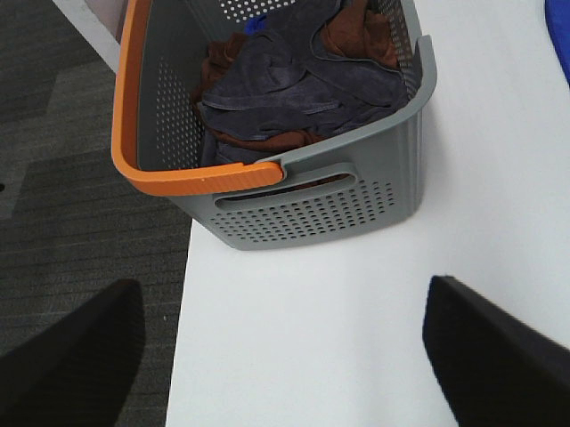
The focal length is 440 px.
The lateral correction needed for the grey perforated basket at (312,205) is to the right.
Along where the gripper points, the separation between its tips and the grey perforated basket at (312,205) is 10 inches.
